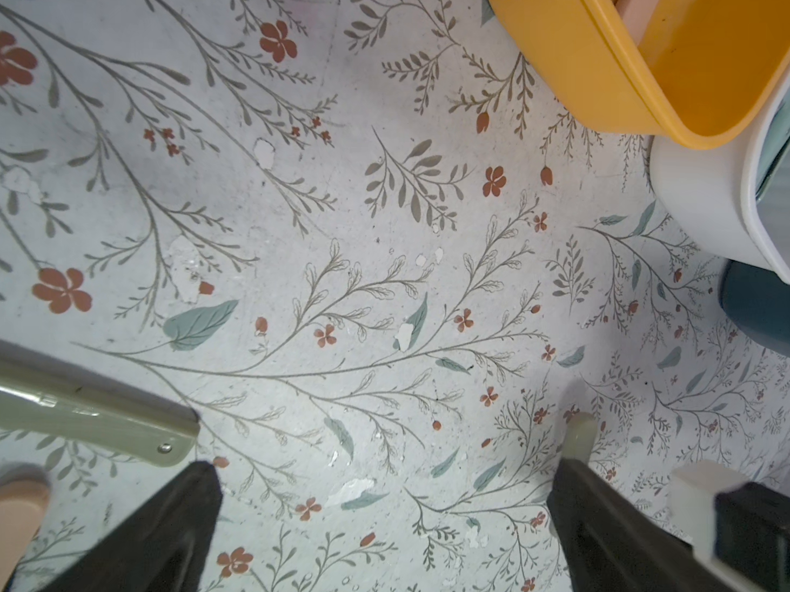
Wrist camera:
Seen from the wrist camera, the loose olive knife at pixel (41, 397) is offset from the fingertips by 5.4 in left.
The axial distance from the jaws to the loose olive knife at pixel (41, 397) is 1.7 in.
